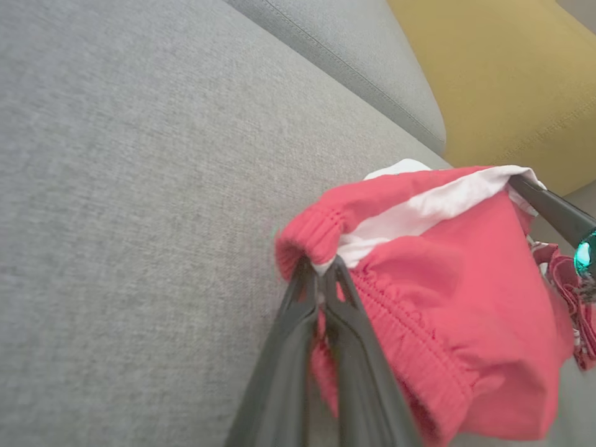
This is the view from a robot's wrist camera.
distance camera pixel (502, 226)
22cm
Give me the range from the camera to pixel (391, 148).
29cm
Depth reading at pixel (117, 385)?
8cm
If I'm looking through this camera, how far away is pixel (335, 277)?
9cm
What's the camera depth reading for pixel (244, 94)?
18cm
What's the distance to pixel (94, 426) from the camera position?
8cm
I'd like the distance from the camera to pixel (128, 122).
13cm
